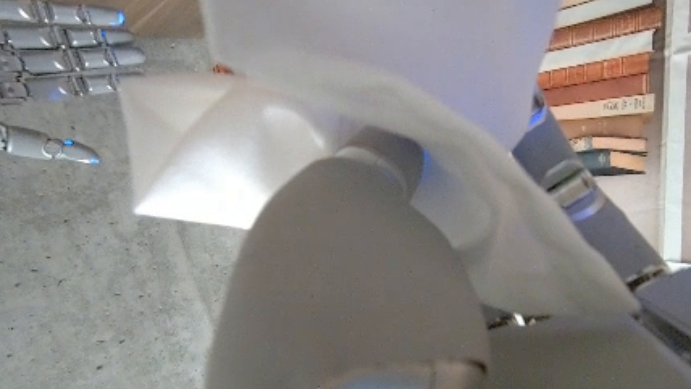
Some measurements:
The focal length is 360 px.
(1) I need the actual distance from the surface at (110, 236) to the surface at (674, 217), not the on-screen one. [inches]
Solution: 37.9 inches
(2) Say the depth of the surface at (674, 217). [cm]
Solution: 30.9 centimetres
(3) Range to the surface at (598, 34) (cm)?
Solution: 33.3 centimetres
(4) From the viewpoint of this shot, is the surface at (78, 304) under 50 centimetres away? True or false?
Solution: false
